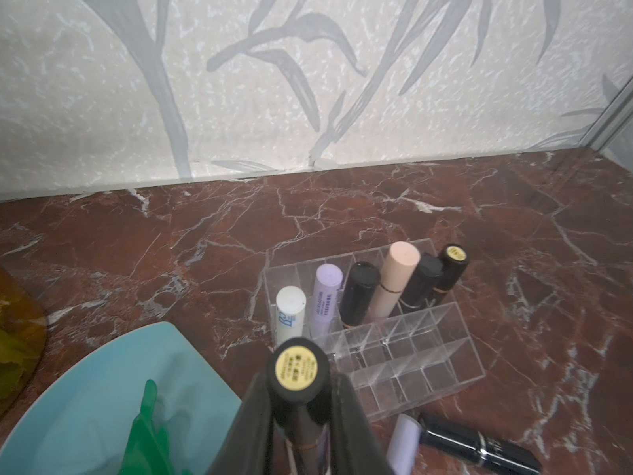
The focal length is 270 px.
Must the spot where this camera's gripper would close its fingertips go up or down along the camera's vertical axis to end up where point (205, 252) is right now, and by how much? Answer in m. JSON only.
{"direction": "up", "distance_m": 0.035}

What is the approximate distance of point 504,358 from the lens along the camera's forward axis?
0.25m

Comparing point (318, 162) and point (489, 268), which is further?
point (318, 162)

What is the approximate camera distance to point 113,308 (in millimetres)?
238

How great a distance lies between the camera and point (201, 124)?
359 millimetres

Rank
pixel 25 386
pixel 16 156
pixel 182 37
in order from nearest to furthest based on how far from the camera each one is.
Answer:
pixel 25 386 < pixel 182 37 < pixel 16 156

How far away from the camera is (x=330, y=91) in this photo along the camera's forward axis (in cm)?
38.4

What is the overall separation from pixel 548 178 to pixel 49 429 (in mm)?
676

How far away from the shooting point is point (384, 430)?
8.05 inches

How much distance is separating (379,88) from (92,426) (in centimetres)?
47.4

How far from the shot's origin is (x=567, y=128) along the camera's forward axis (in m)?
0.58

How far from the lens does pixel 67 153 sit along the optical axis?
331 mm

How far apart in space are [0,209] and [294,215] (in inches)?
13.98

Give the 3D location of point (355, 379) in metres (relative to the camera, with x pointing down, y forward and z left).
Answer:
(0.098, 0.199, -0.028)

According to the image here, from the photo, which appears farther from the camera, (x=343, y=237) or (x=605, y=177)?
(x=605, y=177)

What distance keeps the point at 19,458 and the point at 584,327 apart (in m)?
0.47

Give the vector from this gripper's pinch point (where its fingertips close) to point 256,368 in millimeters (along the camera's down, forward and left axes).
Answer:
(52, 124, 45)

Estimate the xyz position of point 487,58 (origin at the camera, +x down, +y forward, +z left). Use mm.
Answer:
(-257, 423, -260)

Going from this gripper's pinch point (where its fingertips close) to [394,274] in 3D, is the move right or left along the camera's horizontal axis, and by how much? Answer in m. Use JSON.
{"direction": "right", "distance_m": 0.056}

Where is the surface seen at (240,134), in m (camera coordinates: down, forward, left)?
(-0.142, 0.384, 0.112)

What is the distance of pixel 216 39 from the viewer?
0.996 feet

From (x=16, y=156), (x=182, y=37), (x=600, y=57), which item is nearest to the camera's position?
(x=182, y=37)

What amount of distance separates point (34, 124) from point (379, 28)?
44.4cm

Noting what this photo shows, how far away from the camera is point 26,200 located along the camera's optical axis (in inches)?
12.21

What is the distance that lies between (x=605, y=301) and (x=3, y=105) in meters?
0.70

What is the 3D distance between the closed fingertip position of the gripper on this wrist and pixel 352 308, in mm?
96

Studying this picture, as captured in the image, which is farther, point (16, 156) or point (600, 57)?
point (600, 57)
